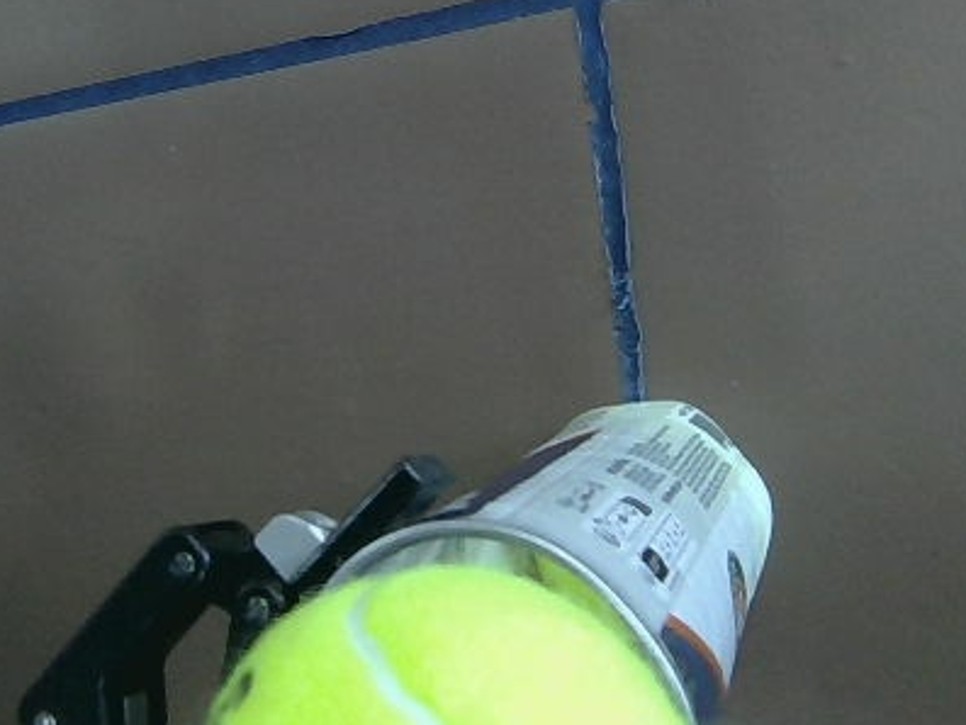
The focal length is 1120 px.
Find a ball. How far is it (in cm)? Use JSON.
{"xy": [431, 692], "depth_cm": 14.5}
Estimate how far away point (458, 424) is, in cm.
42.3
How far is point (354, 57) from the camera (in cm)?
44.2
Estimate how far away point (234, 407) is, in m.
0.46
